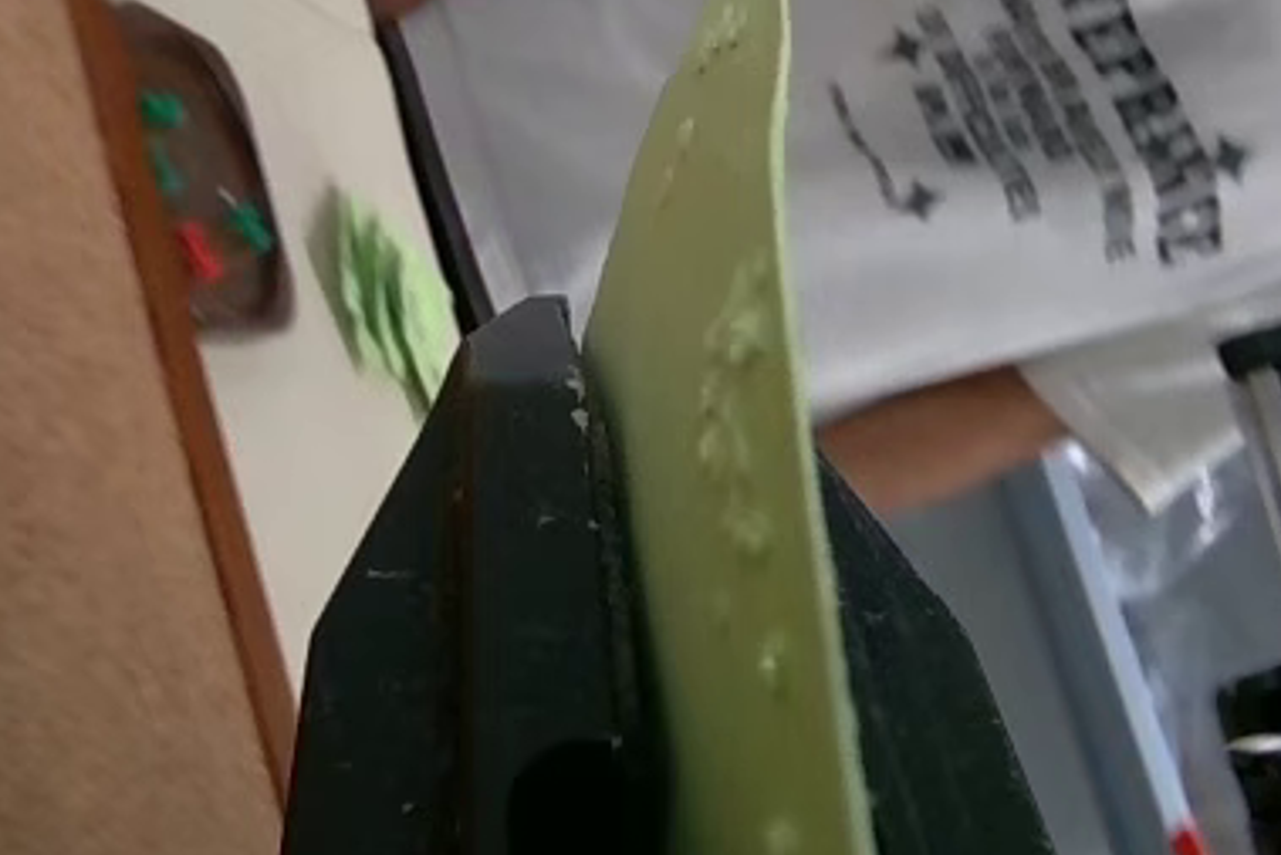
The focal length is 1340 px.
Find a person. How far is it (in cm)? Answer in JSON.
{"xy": [1066, 167], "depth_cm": 80.0}
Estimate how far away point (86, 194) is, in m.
0.285
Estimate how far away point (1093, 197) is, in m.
0.803
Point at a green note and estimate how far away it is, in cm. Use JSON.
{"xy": [728, 444], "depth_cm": 6.3}
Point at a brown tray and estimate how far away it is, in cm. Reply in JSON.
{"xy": [231, 299], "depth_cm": 34.4}
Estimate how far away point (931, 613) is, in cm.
6.6
